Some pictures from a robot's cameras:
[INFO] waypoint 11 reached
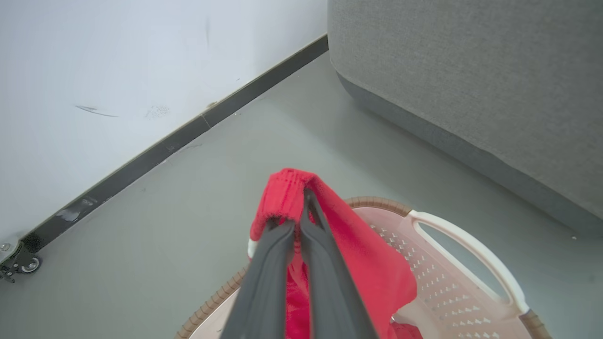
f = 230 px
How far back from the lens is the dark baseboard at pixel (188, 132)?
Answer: 608 mm
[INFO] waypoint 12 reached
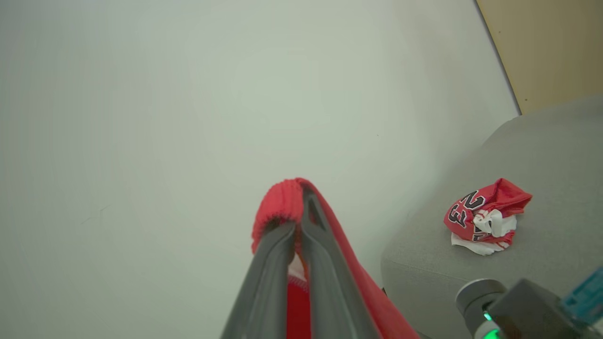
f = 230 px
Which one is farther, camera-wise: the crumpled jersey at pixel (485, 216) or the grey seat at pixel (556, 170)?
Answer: The grey seat
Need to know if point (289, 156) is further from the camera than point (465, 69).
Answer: Nope
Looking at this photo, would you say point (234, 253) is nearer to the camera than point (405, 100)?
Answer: Yep
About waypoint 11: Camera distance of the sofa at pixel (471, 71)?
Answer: 256 mm
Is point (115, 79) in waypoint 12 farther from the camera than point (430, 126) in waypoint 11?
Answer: Yep
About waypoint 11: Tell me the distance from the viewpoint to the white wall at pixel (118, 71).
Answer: 438 mm
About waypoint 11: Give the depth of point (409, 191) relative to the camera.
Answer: 455 mm
